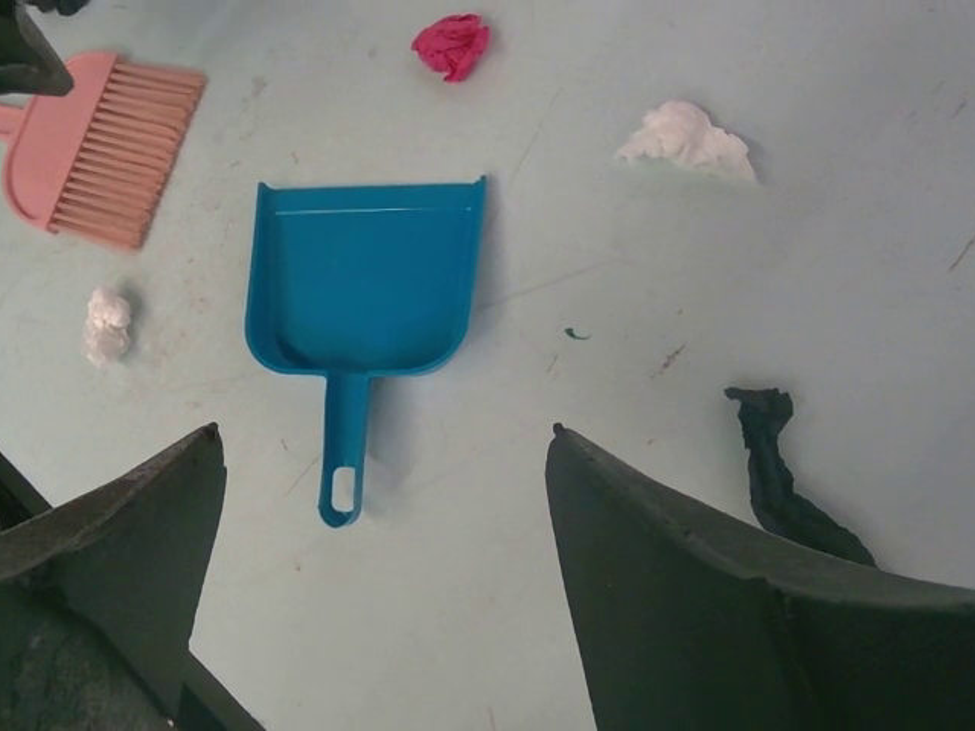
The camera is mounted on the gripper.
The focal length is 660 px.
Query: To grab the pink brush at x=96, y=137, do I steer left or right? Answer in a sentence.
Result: To grasp the pink brush at x=96, y=137, the jaws have to slide left.
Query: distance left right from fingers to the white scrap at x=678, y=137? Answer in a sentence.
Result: Taken left-right from the claw, the white scrap at x=678, y=137 is located 14.3 centimeters right.
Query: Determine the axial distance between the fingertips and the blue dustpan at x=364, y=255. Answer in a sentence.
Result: The approach-axis offset between the TCP and the blue dustpan at x=364, y=255 is 19.1 centimeters.
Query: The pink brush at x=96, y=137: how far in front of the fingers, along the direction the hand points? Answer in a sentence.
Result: Along the tool axis, the pink brush at x=96, y=137 sits beyond the tool tip by 28.8 centimeters.
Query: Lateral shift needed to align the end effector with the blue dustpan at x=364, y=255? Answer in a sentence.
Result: The off-center distance of the blue dustpan at x=364, y=255 from the gripper centerline is 1.2 centimeters left.
